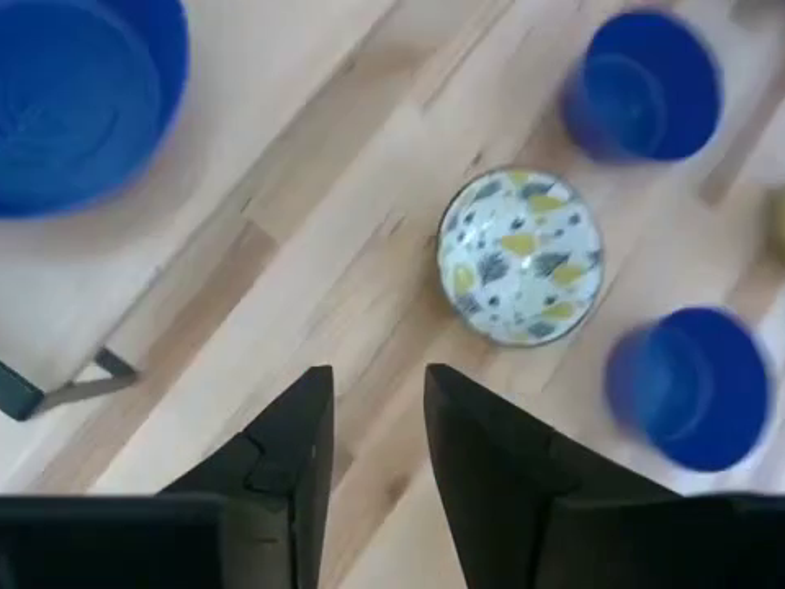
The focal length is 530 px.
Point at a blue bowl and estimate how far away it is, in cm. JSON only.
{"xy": [686, 370], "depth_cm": 43.9}
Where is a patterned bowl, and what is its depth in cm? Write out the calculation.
Location: (519, 238)
Endpoints: (520, 169), (520, 346)
Apparent size = 346 − 169 = 177 px
Actual size ≈ 12.3 cm
Depth = focal length × actual size ÷ apparent size = 530 × 12.3 ÷ 177 = 36.8 cm
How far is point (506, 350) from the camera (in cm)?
41.4
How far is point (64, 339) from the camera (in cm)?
21.7
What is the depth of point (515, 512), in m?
0.067
